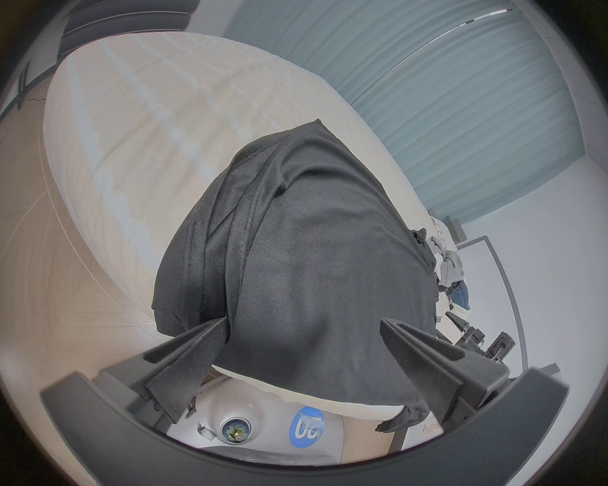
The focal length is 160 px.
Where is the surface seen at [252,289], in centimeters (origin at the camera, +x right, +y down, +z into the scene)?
(-3.9, 3.4, 11.7)

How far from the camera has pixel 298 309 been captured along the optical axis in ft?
0.434

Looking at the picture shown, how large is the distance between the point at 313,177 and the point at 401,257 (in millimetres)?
234

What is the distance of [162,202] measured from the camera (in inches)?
3.67

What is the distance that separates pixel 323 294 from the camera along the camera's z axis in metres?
0.153

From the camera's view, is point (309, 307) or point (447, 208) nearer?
point (309, 307)

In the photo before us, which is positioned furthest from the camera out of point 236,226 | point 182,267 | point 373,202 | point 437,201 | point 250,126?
point 437,201

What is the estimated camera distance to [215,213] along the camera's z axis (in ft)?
0.380

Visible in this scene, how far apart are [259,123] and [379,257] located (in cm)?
26.6

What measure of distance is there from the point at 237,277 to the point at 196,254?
0.107 feet

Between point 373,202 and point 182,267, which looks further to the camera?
point 373,202

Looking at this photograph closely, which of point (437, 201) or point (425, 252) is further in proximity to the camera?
point (437, 201)

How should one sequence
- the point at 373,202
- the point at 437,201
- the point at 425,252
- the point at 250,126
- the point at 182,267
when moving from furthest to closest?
the point at 437,201 → the point at 425,252 → the point at 373,202 → the point at 250,126 → the point at 182,267

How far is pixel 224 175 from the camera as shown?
0.124 m

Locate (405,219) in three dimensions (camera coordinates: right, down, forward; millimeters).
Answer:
(332, -78, 481)

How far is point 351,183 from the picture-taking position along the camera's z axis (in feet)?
0.901

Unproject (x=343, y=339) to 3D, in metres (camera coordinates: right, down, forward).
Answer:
(0.040, 0.097, 0.148)

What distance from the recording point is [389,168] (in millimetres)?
667

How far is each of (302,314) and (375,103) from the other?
1687 mm

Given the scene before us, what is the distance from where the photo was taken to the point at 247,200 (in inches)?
5.21

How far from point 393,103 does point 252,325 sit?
1.740 m

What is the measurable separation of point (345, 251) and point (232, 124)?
0.209 m

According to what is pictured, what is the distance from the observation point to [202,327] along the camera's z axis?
2.83 inches
